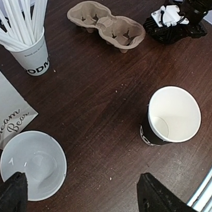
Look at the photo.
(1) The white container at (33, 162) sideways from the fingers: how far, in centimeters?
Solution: From here, 9.1cm to the left.
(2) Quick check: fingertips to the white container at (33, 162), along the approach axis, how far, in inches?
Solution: Approx. 6.1in.
